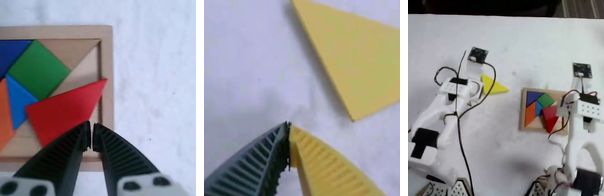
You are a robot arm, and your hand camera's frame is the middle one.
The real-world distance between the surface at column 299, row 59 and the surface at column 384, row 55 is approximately 4.2 cm.
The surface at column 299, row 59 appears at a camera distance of 13.6 cm.
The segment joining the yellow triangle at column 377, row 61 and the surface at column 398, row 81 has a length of 1.3 cm.
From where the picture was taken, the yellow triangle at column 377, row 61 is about 12.7 cm away.
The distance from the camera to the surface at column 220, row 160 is 14.3 cm.
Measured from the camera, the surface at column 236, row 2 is 13.5 cm away.
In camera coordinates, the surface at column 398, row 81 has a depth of 12.6 cm.
